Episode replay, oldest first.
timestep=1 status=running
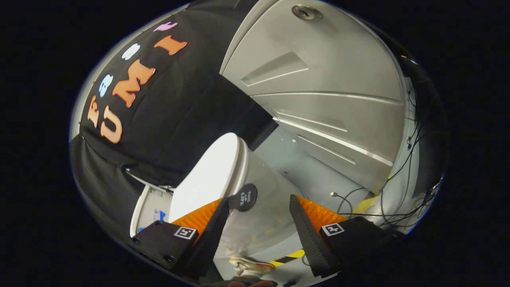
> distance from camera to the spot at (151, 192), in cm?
44.8 centimetres.
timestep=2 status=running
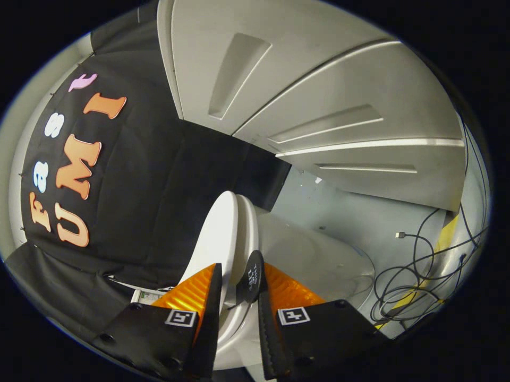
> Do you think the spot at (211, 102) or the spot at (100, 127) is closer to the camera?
The spot at (211, 102).
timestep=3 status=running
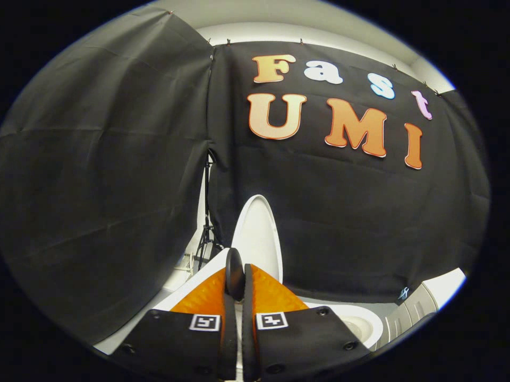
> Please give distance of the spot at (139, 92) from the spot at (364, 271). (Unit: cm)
179.1 centimetres.
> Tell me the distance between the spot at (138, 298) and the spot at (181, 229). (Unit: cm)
57.4 centimetres.
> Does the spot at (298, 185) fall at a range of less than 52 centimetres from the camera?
No.
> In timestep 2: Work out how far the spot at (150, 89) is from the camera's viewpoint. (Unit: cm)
59.9 centimetres.
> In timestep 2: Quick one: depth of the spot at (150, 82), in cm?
58.5 centimetres.
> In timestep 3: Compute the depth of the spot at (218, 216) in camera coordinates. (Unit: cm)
128.0 centimetres.
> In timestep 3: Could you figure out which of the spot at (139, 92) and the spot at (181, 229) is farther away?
The spot at (181, 229).
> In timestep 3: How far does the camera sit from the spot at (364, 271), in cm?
94.6 centimetres.
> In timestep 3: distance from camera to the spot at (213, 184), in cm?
121.9 centimetres.
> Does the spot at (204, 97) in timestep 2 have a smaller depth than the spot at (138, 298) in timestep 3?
Yes.
